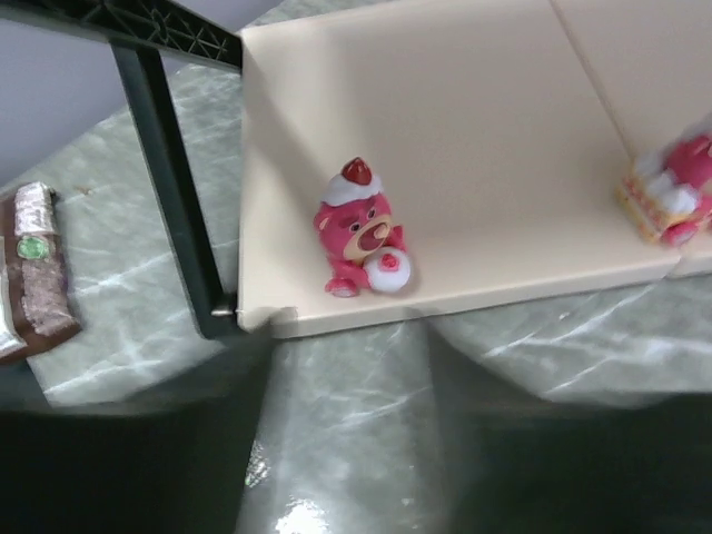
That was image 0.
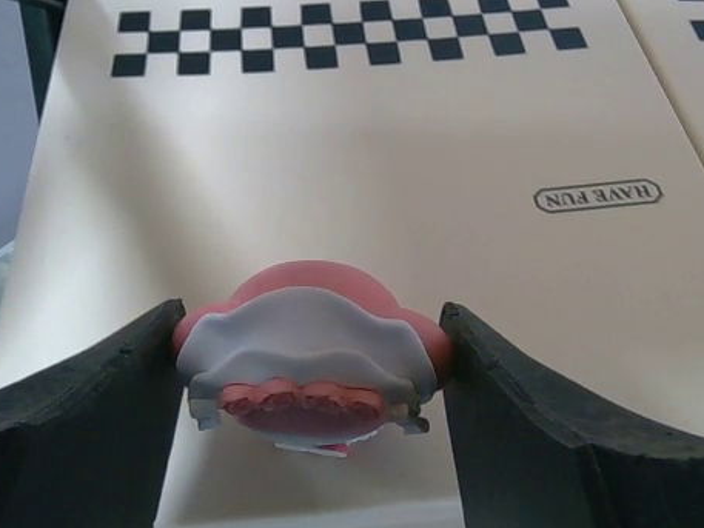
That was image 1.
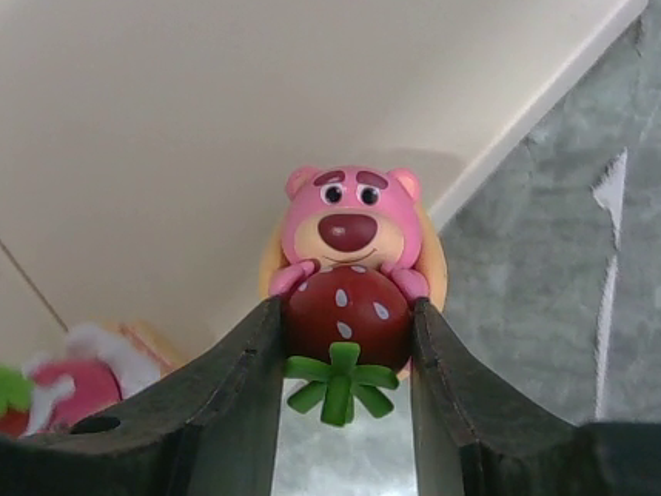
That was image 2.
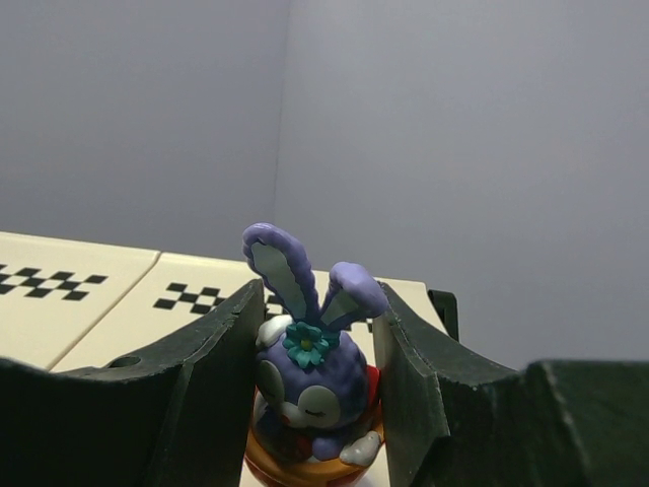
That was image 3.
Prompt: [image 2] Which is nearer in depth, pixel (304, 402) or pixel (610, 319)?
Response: pixel (304, 402)

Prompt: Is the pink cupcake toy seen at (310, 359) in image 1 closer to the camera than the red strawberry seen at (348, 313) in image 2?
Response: yes

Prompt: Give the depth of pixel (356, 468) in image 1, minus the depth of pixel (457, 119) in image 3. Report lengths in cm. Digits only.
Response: -26.7

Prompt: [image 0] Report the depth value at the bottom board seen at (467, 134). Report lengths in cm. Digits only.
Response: 26.7

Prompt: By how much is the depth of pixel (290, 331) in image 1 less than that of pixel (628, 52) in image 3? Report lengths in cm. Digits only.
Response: 20.0

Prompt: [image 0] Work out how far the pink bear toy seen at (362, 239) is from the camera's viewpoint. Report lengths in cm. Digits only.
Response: 19.2

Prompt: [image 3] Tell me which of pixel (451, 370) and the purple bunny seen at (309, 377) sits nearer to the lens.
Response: pixel (451, 370)

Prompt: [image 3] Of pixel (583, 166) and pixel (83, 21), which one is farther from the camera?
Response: pixel (83, 21)

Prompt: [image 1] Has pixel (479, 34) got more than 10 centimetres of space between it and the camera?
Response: yes

